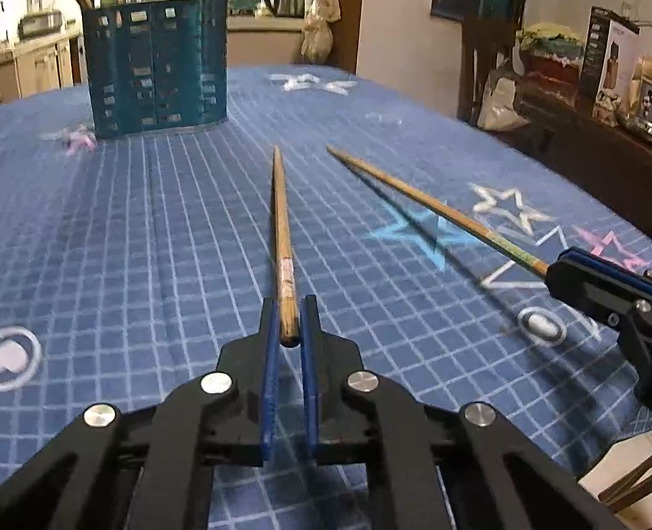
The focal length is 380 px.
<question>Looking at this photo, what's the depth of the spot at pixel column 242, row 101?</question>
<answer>43.7 centimeters</answer>
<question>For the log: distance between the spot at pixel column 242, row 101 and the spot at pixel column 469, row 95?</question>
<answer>150.9 centimeters</answer>
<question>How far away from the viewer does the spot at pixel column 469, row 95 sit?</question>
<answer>157.3 centimeters</answer>
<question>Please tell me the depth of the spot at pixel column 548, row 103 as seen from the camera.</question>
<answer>73.4 centimeters</answer>
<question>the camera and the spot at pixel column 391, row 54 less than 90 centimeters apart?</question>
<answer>nope</answer>
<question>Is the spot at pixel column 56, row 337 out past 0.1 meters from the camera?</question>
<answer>yep</answer>
